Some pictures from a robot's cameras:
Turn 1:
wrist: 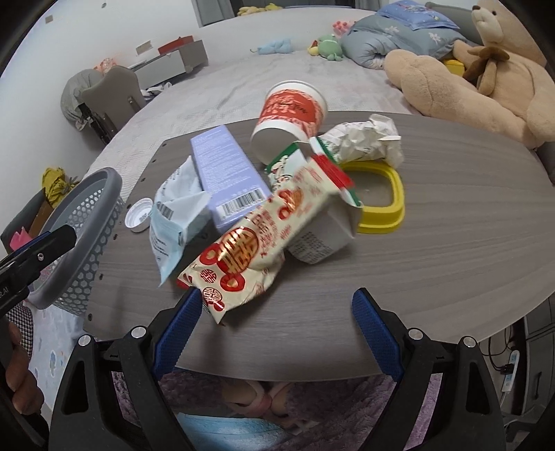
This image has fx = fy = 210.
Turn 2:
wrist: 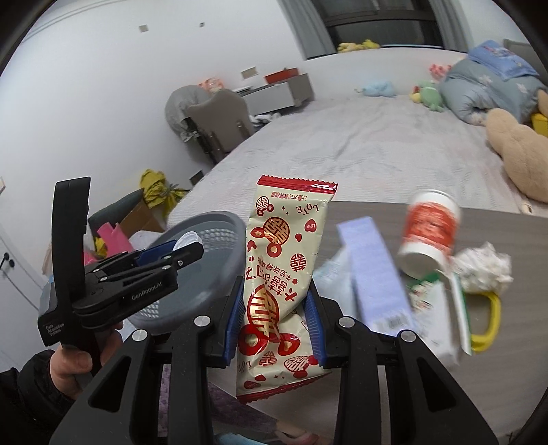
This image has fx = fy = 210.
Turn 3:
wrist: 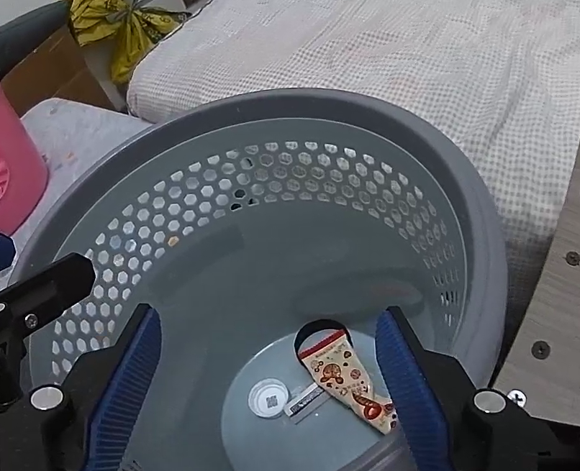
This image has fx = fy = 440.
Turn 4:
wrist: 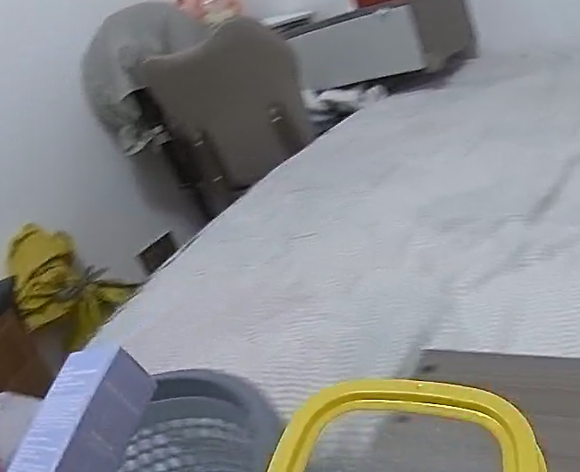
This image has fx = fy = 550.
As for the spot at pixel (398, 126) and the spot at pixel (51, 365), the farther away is the spot at pixel (51, 365).
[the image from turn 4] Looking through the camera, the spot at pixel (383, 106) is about 1.393 m away.
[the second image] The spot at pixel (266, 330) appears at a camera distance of 0.089 m.
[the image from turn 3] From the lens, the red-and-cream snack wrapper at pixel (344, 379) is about 0.387 m away.
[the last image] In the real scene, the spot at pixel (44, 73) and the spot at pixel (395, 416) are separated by 1.771 m, point to point.
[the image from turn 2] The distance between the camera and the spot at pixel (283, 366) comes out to 0.081 m.
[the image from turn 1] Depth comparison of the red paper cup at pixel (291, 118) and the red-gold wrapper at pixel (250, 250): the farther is the red paper cup.
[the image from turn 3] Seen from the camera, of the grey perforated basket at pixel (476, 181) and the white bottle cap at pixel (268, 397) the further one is the white bottle cap.
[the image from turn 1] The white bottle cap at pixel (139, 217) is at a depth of 0.200 m.
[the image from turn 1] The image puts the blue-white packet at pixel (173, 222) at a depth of 0.125 m.
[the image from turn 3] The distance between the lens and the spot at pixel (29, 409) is 0.070 m.
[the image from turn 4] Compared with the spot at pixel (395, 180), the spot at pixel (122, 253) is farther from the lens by 0.909 m.
